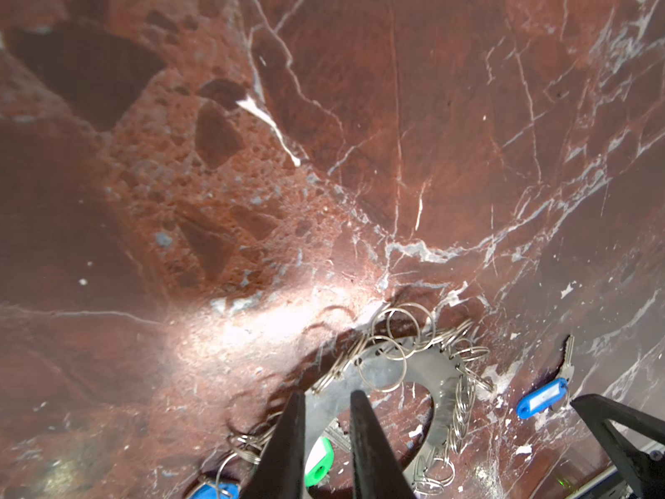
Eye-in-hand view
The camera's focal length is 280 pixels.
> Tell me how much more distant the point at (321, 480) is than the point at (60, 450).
I'd say 5.6 cm.
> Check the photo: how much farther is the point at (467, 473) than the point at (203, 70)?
By about 15.1 cm.
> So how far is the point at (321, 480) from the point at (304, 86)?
18.6 cm or so.
